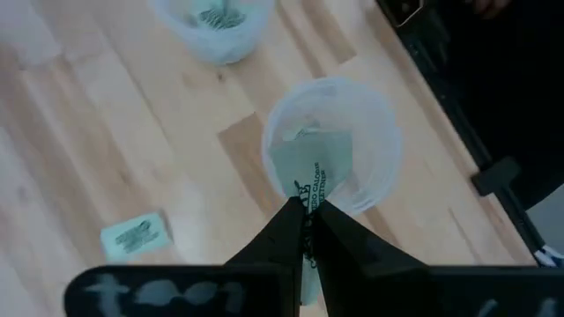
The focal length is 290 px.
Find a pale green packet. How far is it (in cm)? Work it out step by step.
Pixel: (137, 236)
Edge pixels: (104, 248), (165, 227)
Apparent size = √((165 − 104)² + (248 − 227)²) = 65 px
True size ≈ 5.9 cm
Depth = focal length × true size ÷ apparent size = 290 × 5.9 ÷ 65 = 26.3 cm
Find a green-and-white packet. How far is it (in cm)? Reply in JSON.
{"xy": [312, 158], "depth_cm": 10.3}
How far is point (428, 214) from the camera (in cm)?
30.9
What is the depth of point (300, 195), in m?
0.10
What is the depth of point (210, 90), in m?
0.29
